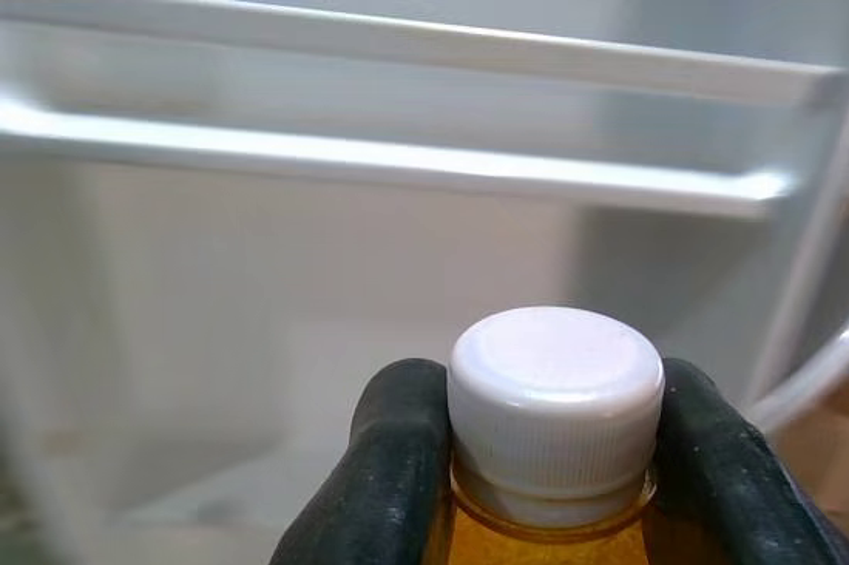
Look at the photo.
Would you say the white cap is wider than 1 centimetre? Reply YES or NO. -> YES
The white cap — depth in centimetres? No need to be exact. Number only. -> 7
